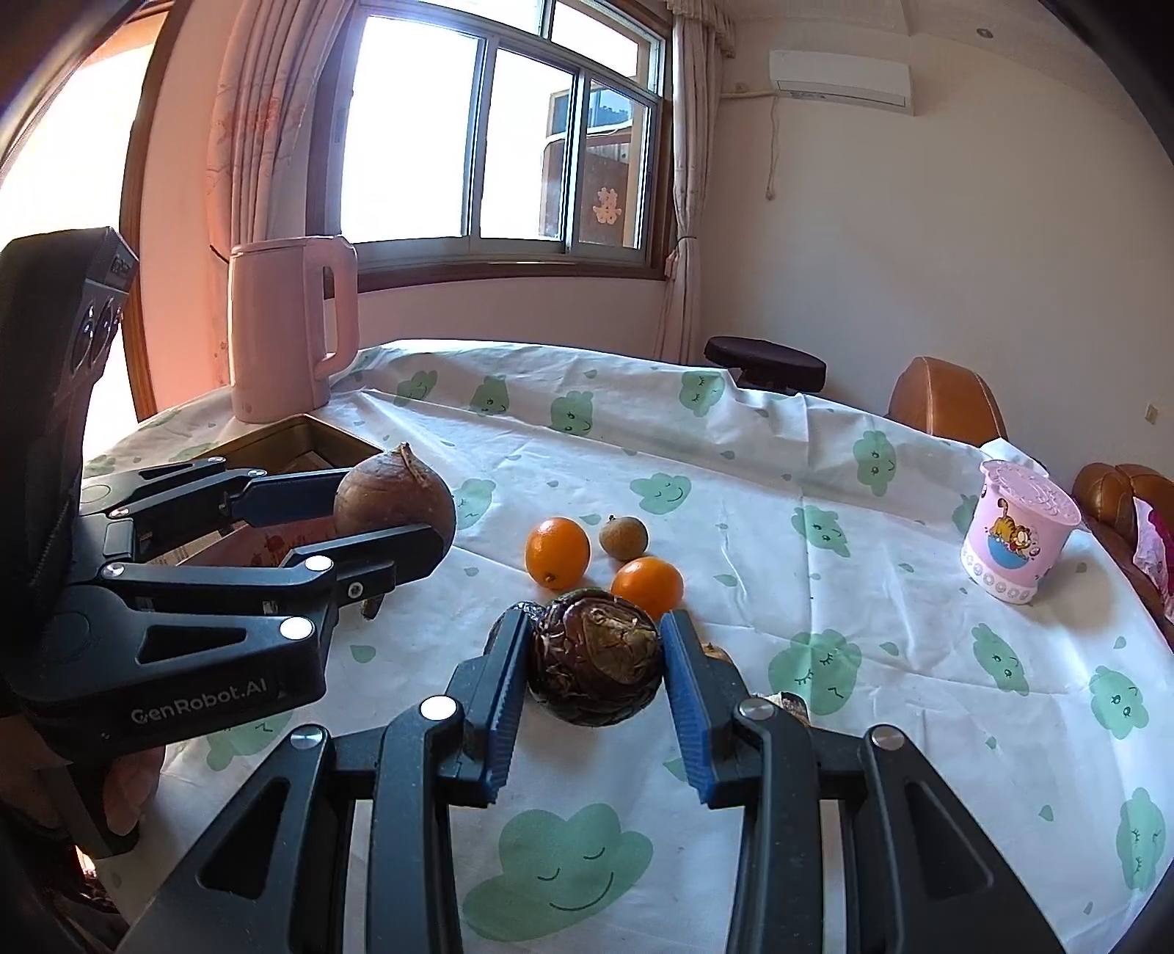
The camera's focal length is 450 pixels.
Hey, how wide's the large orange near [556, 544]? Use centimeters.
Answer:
3.4 centimeters.
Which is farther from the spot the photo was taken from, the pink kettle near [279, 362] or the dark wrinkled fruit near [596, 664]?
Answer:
The pink kettle.
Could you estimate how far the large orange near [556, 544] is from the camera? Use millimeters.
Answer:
228 millimeters.
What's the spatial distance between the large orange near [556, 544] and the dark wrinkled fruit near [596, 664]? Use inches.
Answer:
5.1 inches.
